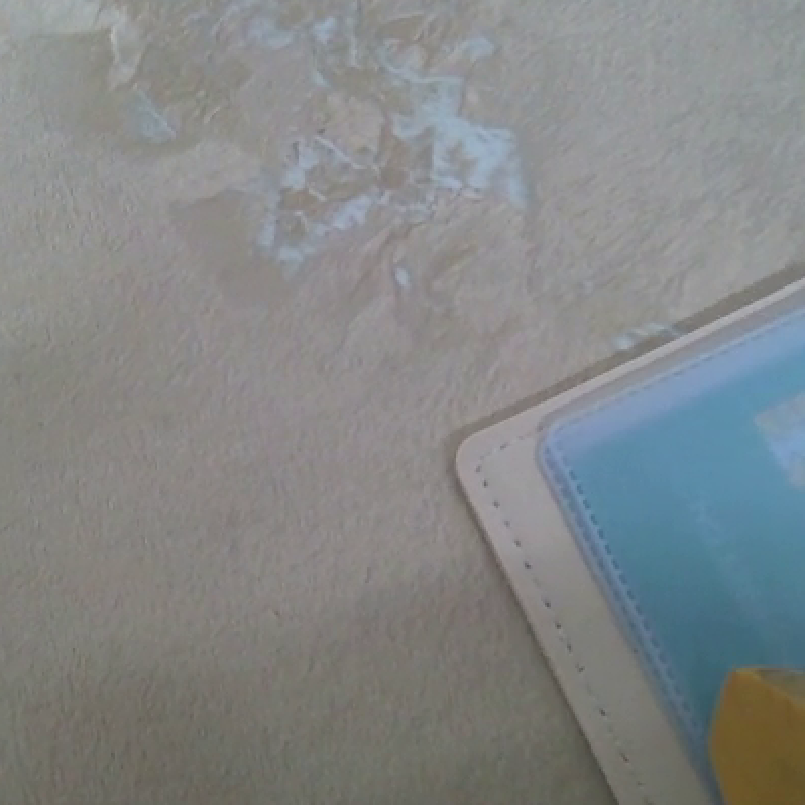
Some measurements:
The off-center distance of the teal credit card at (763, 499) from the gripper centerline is 5.8 cm to the right.
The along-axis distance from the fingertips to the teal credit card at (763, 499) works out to 1.8 cm.
